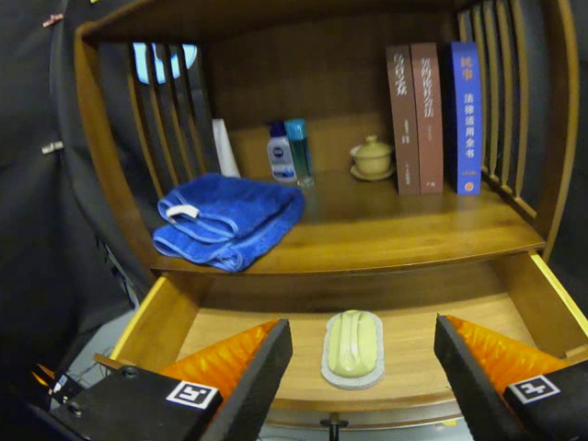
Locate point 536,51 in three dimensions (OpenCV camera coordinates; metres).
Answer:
(0.641, -0.537, 0.495)

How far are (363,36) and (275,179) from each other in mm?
379

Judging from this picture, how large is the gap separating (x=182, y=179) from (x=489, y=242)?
1.598 feet

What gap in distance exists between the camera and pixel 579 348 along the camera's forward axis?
0.505 feet

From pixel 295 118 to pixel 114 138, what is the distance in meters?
0.85

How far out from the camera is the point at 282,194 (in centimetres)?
42.7

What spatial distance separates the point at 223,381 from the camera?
3.60 inches

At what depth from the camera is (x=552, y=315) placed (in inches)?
8.58

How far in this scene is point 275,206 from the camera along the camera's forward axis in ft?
1.35

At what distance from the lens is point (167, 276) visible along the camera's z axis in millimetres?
408

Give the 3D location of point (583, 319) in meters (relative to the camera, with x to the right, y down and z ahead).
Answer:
(0.259, 0.121, 0.169)

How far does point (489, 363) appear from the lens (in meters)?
0.08

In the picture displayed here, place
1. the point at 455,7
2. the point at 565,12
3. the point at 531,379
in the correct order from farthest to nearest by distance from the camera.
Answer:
the point at 455,7 > the point at 565,12 > the point at 531,379

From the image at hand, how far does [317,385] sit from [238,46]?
26.50 inches

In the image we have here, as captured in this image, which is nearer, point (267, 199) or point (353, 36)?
point (267, 199)

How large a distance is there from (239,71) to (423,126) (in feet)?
1.30

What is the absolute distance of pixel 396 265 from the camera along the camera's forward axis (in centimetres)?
31.3

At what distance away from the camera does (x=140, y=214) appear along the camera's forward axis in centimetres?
39.3

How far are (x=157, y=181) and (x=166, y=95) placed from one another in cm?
17.6

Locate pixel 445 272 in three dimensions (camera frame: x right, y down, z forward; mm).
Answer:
(224, 95, 410)

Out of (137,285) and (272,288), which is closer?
(272,288)

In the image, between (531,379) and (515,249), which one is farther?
(515,249)

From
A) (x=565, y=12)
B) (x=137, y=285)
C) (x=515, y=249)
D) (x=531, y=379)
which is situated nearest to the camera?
(x=531, y=379)
